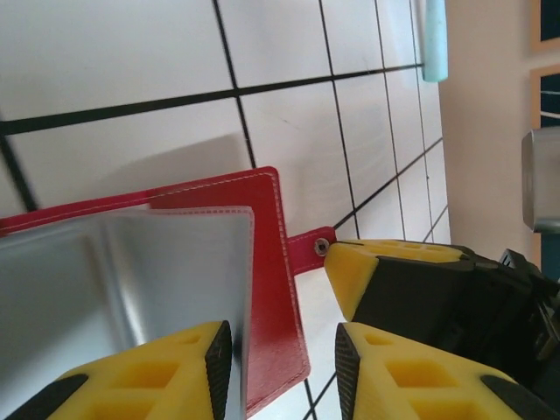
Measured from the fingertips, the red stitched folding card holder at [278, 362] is 72 millimeters away.
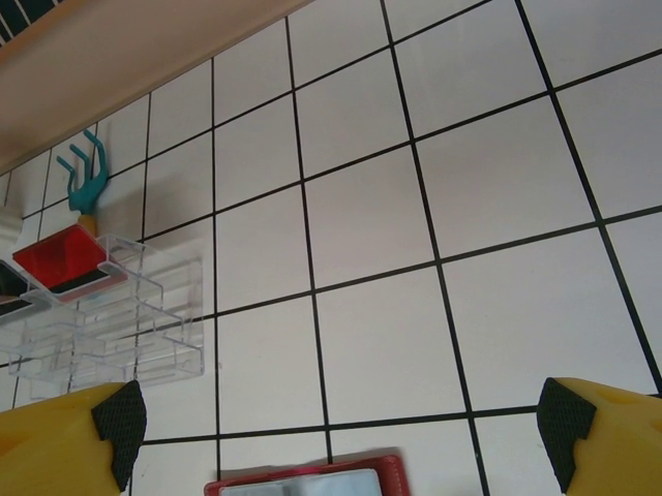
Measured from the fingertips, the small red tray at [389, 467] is 199 millimeters away.
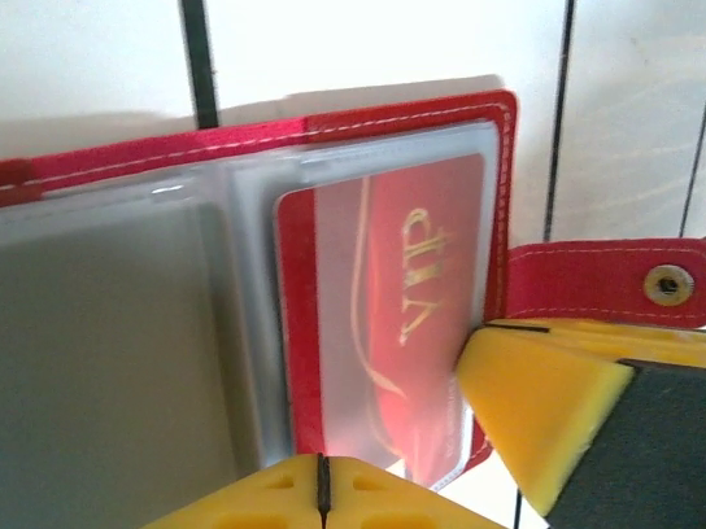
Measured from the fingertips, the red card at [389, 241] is 47 millimeters away.
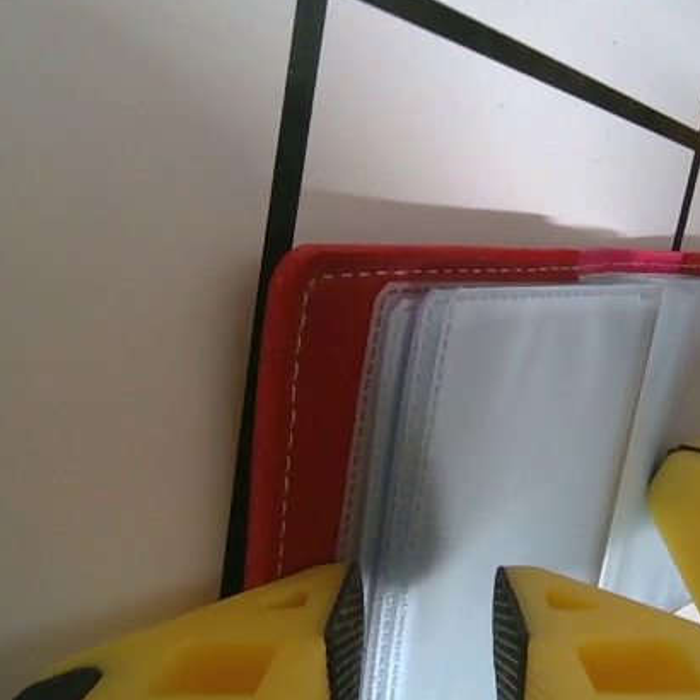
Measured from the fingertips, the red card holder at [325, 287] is 46 millimeters away.
